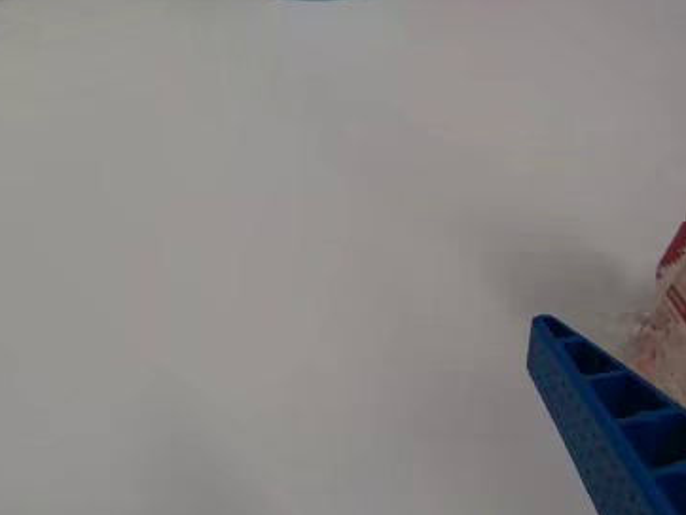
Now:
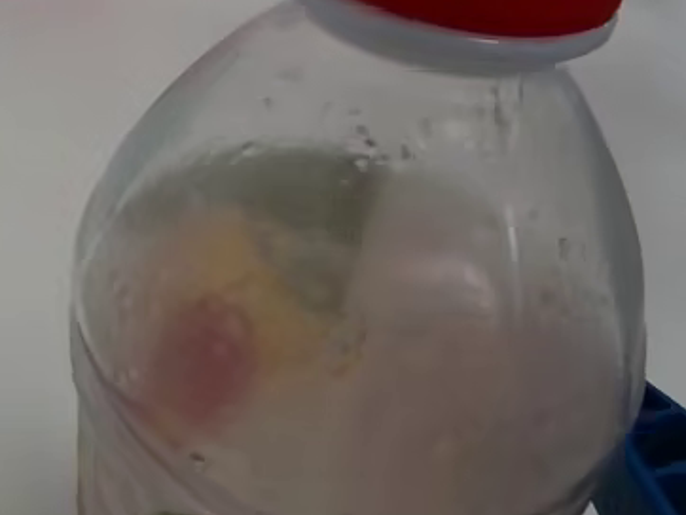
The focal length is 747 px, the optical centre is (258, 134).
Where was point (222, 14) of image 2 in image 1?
out of view
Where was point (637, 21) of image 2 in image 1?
out of view
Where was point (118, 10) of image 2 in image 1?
out of view
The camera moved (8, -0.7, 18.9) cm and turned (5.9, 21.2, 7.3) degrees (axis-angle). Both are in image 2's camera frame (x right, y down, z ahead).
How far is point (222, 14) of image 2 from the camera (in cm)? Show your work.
Same point in image 1: out of view, so can't triangulate
Depth ≈ 46.0 cm
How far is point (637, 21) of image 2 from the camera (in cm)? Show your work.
Same point in image 1: out of view, so can't triangulate
Depth ≈ 53.8 cm
